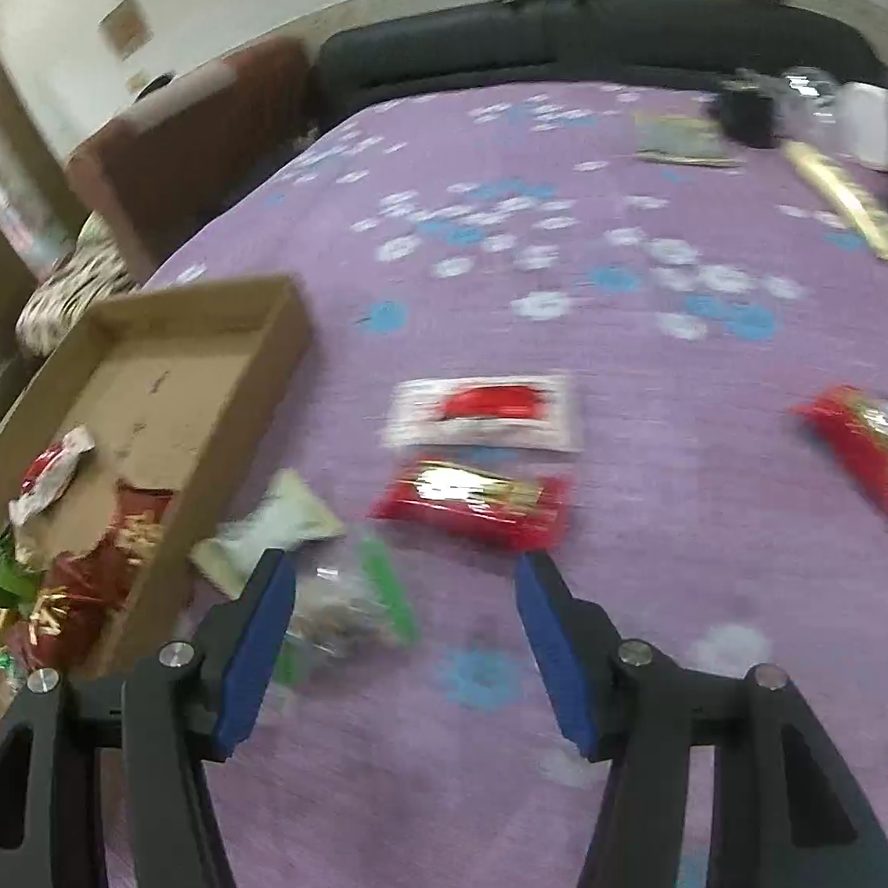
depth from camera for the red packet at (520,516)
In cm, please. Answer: 14.9cm
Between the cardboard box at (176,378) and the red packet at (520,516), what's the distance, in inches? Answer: 8.8in
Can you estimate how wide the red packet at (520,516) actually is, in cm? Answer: 2.3cm
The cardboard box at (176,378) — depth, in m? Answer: 0.270m
